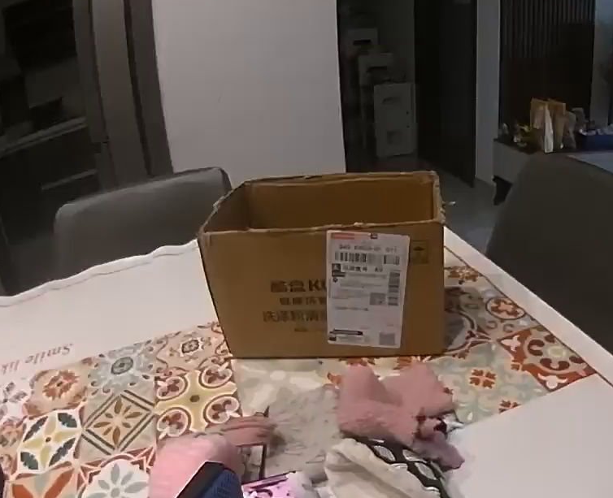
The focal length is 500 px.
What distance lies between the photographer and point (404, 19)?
3.540m

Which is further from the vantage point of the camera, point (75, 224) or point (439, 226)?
point (75, 224)

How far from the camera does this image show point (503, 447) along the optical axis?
35.8 centimetres

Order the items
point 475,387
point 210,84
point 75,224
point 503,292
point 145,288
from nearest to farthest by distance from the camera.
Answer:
1. point 475,387
2. point 503,292
3. point 145,288
4. point 75,224
5. point 210,84

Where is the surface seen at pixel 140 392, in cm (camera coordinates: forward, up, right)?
(50.7, -14.5, -18.6)

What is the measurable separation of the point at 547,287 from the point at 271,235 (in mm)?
381

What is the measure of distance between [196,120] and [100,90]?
17.76 inches

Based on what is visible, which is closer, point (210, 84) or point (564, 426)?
point (564, 426)

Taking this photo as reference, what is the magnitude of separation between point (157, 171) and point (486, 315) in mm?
1335

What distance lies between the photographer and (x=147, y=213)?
0.883 meters

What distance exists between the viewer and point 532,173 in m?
0.685

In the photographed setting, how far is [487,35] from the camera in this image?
2.520m

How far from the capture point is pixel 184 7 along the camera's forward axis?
1413 mm

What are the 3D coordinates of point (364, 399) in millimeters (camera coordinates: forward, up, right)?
(375, -116, 43)

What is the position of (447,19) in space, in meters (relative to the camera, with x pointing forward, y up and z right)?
(3.022, 1.559, 0.838)

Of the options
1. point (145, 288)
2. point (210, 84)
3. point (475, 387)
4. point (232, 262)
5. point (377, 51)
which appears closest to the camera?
point (475, 387)

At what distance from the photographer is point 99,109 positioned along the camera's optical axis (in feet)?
5.559

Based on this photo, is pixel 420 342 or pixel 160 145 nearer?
pixel 420 342

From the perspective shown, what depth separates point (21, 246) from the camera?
3.304m

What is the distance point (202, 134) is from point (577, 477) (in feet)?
4.883

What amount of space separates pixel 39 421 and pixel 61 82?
11.533 ft

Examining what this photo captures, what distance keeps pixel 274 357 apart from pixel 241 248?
12.8cm

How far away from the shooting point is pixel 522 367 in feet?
1.444
